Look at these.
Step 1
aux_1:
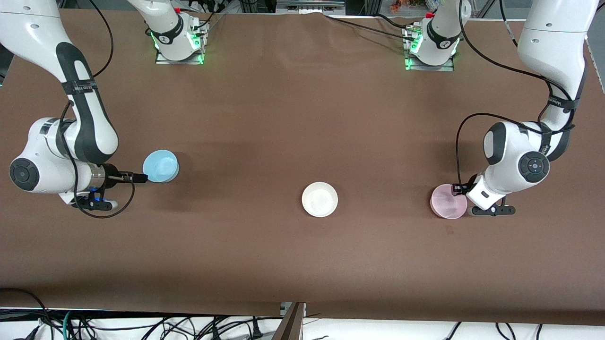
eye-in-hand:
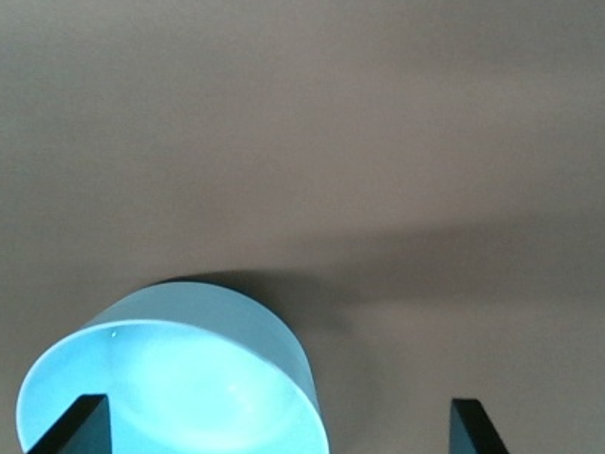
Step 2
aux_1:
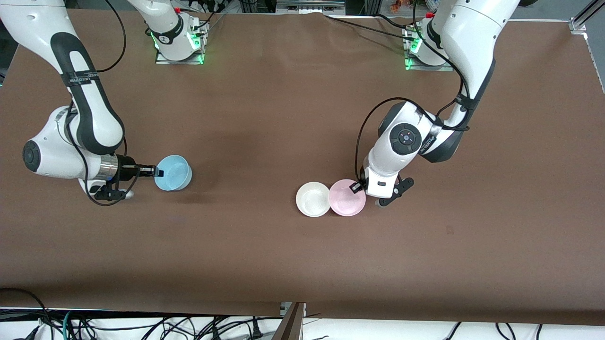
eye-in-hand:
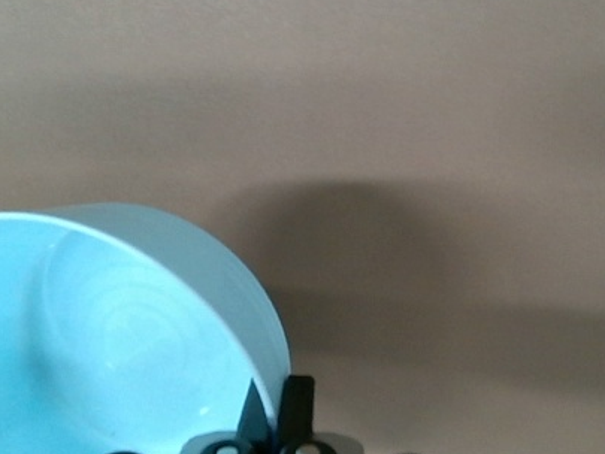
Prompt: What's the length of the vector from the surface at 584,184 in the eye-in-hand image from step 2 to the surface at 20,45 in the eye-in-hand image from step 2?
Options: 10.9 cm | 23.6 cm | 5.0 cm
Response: 23.6 cm

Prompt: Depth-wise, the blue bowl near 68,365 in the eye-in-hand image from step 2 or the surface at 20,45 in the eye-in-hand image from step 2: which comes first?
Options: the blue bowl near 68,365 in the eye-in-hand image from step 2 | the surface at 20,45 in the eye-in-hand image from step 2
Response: the blue bowl near 68,365 in the eye-in-hand image from step 2

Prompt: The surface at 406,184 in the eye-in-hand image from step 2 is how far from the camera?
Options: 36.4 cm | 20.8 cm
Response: 20.8 cm

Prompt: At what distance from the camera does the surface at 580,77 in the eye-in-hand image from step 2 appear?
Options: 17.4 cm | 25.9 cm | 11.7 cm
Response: 17.4 cm

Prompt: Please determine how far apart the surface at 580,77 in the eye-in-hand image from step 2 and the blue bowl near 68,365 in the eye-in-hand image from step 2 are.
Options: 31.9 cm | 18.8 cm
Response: 18.8 cm

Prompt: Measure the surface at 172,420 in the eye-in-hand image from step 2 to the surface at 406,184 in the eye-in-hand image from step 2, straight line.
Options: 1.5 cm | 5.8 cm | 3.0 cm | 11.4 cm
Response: 11.4 cm

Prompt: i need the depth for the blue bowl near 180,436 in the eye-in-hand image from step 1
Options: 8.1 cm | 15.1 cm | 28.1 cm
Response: 28.1 cm

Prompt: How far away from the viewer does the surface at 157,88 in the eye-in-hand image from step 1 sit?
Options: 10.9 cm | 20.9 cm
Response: 20.9 cm

